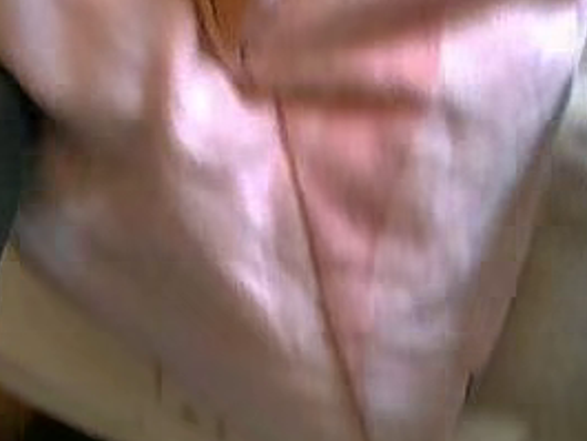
* **camera depth of point (x=446, y=43) (centimetres):** 9.1
* **camera range to point (x=464, y=156) (centimetres):** 9.6
* **depth reading for point (x=386, y=227) (centimetres):** 9.8
* **camera depth of point (x=565, y=185) (centimetres):** 11.3
